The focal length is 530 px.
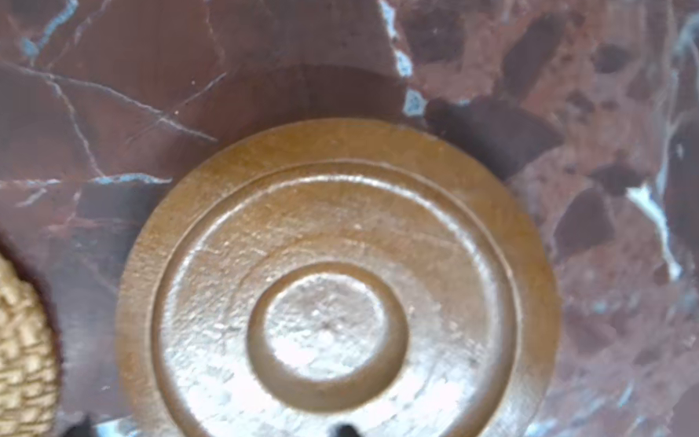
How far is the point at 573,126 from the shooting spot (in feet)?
0.475

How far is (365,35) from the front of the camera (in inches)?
4.97

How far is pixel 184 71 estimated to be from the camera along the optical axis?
0.393 ft

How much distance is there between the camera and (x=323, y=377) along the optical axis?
14.8cm

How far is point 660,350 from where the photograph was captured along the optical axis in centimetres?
17.2

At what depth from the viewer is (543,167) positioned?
0.147 meters

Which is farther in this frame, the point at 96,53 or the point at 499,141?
the point at 499,141

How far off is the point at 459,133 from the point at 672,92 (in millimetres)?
49

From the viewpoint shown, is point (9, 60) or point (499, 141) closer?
point (9, 60)

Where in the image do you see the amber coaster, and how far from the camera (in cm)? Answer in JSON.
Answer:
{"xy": [336, 322], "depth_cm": 14.3}

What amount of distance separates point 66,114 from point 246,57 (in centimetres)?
4.7

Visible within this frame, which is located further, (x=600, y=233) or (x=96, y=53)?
(x=600, y=233)

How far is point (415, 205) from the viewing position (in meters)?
0.134

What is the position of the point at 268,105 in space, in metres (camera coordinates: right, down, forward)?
(-0.020, -0.026, 0.127)

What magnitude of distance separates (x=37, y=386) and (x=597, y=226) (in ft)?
0.500

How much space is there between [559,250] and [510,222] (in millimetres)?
25

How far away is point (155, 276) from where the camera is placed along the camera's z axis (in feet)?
0.411

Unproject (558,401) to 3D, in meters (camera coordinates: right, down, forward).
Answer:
(0.054, 0.046, 0.172)
